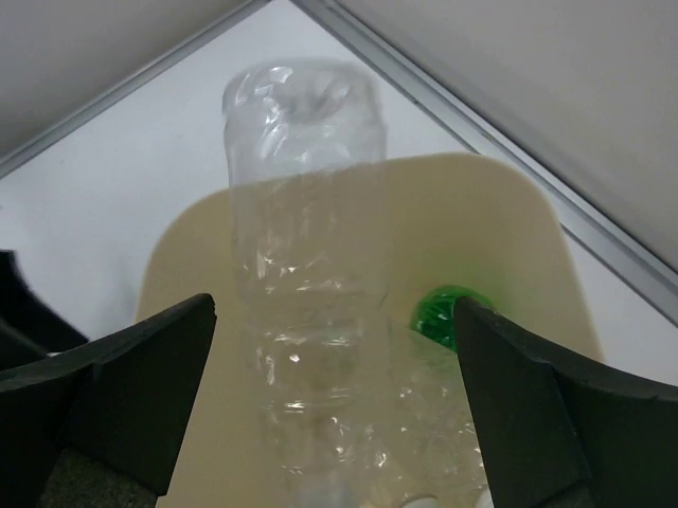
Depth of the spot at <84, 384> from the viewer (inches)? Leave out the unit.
3.0
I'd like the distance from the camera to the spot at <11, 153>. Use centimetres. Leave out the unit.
70.2
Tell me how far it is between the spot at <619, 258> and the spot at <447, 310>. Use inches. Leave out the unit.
10.7
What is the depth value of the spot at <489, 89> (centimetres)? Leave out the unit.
49.5
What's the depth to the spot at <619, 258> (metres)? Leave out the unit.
0.432
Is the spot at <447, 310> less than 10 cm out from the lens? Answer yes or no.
no
